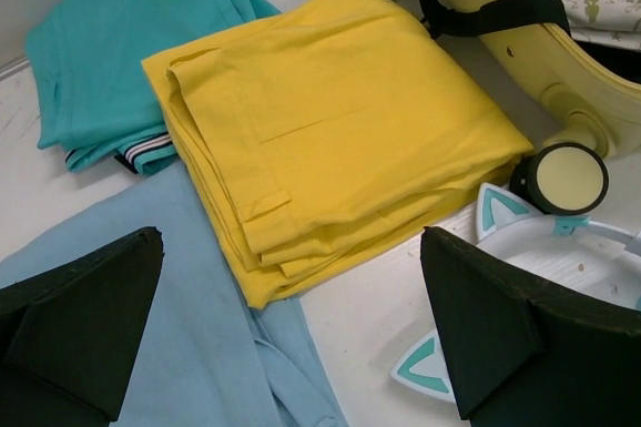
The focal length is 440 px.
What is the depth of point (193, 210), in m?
0.391
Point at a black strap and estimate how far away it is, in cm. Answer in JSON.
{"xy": [526, 9], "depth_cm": 29.9}
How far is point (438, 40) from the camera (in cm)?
43.8
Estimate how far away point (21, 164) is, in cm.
48.5
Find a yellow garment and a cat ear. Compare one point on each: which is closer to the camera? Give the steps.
Yellow garment: pixel (328, 131), depth ≈ 38.0 cm
Cat ear: pixel (500, 209), depth ≈ 34.1 cm
Compare the depths: 34.1 < 38.0
Closer: cat ear
